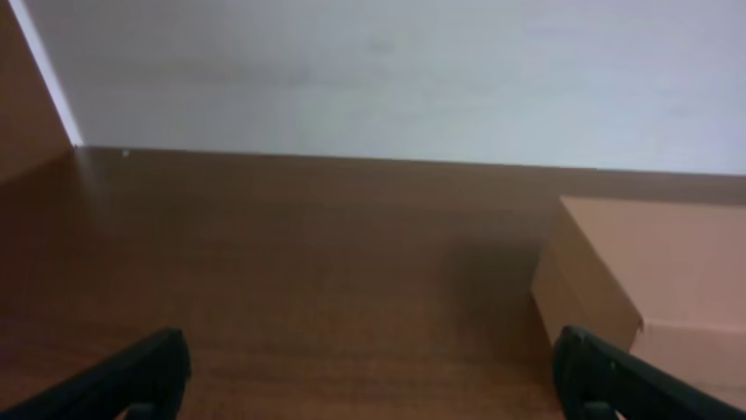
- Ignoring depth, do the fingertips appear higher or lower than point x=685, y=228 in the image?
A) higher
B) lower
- B)
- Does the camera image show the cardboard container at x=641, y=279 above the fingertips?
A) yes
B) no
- A)
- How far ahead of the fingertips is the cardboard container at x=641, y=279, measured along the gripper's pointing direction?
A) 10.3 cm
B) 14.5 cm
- A)
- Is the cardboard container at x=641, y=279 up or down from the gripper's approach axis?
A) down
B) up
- A)
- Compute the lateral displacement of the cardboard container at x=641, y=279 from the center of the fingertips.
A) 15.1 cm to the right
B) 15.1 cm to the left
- A)
